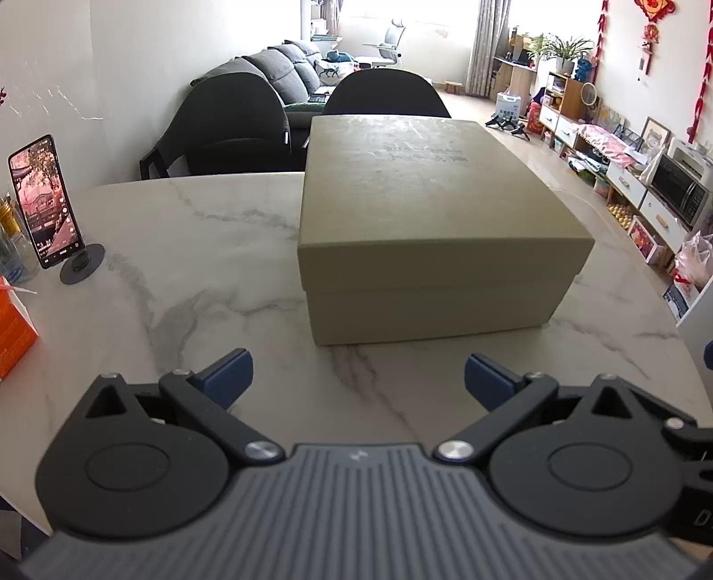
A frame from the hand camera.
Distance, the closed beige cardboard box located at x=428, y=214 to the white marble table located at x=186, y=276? approx. 28.3 cm
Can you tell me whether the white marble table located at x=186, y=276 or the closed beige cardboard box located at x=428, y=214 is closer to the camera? the closed beige cardboard box
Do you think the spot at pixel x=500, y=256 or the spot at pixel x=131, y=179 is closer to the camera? the spot at pixel x=500, y=256
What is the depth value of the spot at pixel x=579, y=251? approx. 24.3 cm
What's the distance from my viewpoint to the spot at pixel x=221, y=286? approx. 34.8 cm
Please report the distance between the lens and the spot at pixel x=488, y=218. approx. 24.4 cm
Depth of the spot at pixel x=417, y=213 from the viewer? approx. 24.6 cm
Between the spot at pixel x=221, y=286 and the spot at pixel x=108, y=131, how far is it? approx. 79.5 cm
